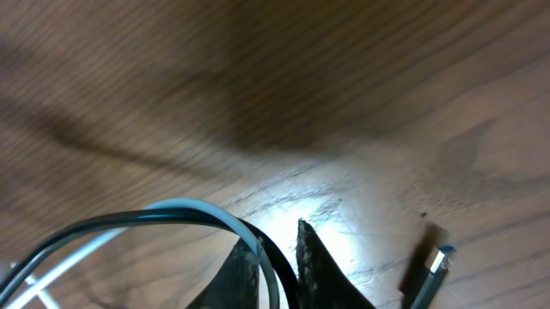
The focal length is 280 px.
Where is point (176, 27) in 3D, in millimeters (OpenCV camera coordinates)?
(-46, -60, 133)

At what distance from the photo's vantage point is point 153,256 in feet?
0.53

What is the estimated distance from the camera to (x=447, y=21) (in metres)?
0.12

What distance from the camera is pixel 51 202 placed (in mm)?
159

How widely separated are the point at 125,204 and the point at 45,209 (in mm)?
50

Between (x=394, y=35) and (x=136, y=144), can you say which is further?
(x=136, y=144)

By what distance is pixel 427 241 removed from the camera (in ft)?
0.47

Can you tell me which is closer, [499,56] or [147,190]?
[499,56]

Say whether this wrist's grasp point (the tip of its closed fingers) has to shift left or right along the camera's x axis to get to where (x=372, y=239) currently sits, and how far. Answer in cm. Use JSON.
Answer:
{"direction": "right", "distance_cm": 5.3}

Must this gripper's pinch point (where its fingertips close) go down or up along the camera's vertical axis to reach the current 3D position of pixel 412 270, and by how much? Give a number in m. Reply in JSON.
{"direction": "down", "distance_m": 0.028}

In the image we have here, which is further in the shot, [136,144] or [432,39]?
[136,144]

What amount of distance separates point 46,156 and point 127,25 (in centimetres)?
8.6

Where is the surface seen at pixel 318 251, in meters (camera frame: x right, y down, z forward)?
(0.012, 0.027, 0.075)

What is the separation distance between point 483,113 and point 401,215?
0.06m

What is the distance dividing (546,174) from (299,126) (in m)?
0.12

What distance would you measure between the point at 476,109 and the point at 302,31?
0.09m

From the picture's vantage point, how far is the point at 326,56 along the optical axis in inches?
5.12

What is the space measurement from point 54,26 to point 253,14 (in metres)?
0.10

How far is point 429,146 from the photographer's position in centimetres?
13.4

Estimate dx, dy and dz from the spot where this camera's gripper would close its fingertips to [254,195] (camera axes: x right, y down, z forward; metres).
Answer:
(-0.009, -0.013, 0.053)

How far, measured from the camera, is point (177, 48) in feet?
0.44

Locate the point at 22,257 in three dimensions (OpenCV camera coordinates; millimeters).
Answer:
(-152, 63, 168)

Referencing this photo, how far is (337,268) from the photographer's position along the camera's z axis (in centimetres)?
6.6

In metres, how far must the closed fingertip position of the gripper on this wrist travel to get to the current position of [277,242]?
0.06

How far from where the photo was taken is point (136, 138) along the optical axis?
147 mm
